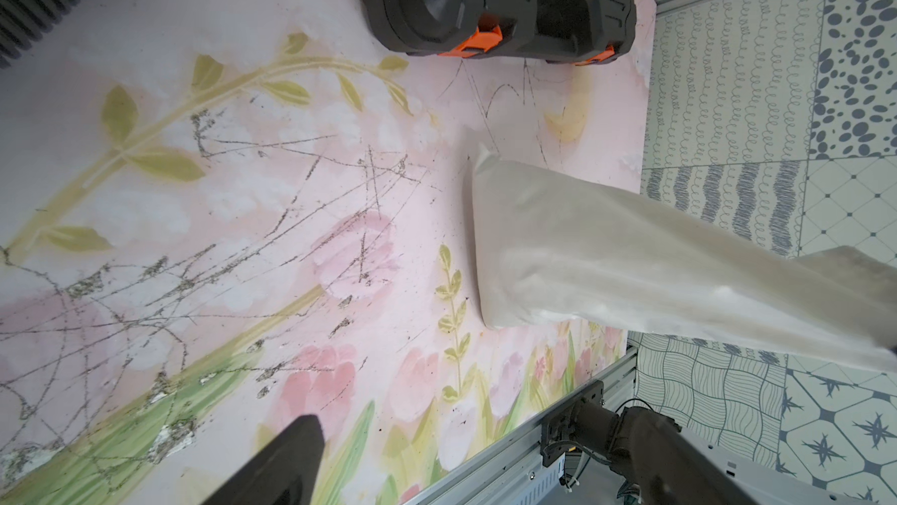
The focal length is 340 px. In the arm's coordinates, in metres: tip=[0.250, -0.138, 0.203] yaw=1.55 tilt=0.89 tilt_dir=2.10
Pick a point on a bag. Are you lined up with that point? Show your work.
Bag: at (575, 260)
Where the gripper would land if it went straight down: (271, 312)
Gap right in the image ~ 0.188 m
Gap up in the image ~ 0.026 m
Image right, in the arm's axes = (cos(yaw), sin(yaw)) = (cos(1.55), sin(1.55)) = (0.021, 1.000)
Image up, in the arm's axes = (-sin(yaw), cos(yaw)) = (-1.000, 0.021)
Move = gap right * image right + gap up * image up = 0.188 * (0.021, 1.000) + 0.026 * (-1.000, 0.021) = (-0.022, 0.189) m
Goal = tip + move = (0.250, -0.138) + (-0.022, 0.189) = (0.228, 0.051) m
Distance to move = sqrt((-0.022)**2 + 0.189**2) = 0.190 m
Lined up (within 0.02 m)? 0.190 >= 0.02, so no
